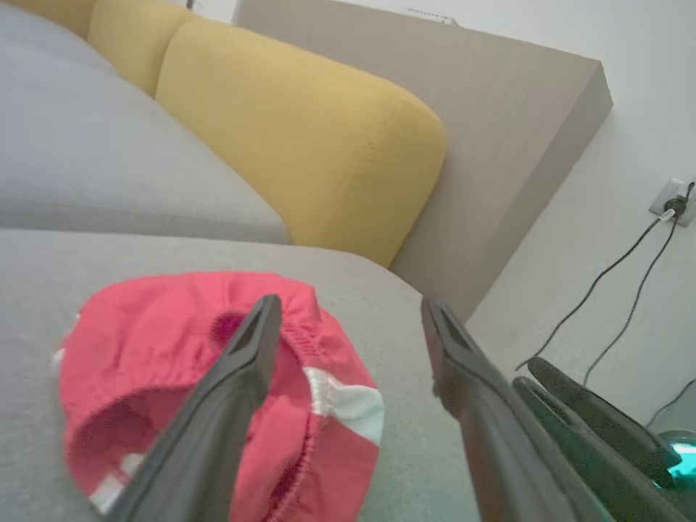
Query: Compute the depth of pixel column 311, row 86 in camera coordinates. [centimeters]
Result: 79 cm
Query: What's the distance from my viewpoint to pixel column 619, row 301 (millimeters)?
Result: 885 mm
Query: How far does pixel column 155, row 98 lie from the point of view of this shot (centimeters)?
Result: 130 cm
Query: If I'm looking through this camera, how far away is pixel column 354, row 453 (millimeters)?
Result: 174 mm
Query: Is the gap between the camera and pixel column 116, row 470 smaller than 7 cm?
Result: No
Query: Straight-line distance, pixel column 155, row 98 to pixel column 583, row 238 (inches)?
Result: 58 in
